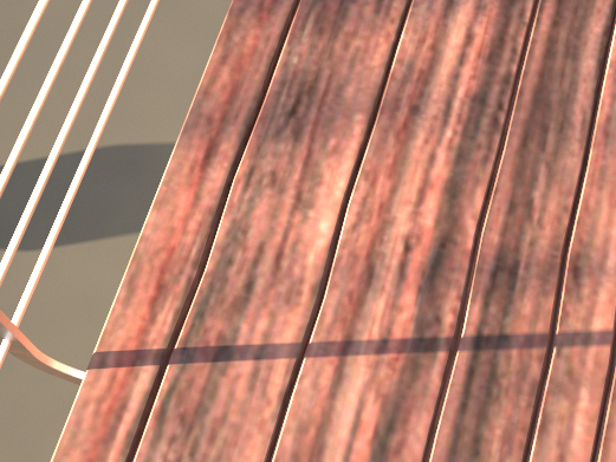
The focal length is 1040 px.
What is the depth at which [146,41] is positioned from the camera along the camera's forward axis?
11772 millimetres

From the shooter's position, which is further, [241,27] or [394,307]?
[241,27]

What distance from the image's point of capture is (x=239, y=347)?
133 cm

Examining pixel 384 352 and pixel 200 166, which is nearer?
pixel 384 352

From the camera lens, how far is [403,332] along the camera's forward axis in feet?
4.32

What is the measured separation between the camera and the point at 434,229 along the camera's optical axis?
1.37 metres

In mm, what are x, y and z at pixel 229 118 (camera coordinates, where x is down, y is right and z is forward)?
(-157, -108, 1472)

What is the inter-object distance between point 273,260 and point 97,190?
32.8ft

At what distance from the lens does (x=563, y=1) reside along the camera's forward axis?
1515mm

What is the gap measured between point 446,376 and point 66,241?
394 inches

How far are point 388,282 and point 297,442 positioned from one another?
23cm

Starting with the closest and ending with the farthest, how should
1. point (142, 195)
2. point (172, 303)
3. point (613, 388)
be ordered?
1. point (613, 388)
2. point (172, 303)
3. point (142, 195)

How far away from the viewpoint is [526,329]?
1304 millimetres

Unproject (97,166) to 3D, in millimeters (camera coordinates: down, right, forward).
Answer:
(-691, -2217, 11240)

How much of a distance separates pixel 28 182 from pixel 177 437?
1037 centimetres

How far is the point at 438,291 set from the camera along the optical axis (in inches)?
52.6

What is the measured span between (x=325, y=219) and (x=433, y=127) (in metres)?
0.20

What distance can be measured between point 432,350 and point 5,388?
9722 millimetres

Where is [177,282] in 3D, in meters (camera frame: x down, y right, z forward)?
(0.07, -0.17, 1.37)

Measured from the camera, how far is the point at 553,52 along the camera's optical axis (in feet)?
4.85

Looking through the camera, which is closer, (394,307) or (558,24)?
(394,307)

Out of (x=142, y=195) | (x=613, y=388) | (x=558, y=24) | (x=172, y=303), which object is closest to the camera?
(x=613, y=388)

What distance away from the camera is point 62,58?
1.22 metres
